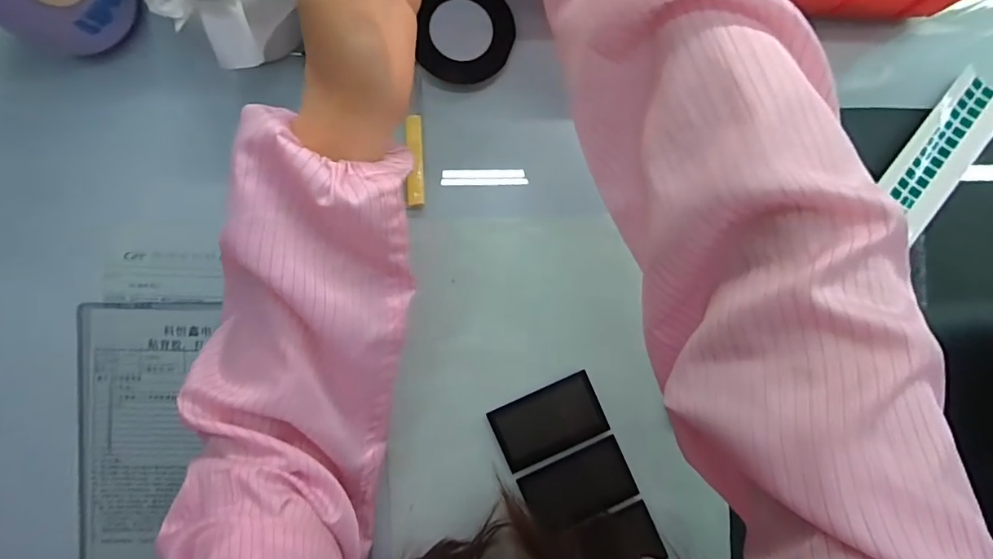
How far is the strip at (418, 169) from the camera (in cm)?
35.1
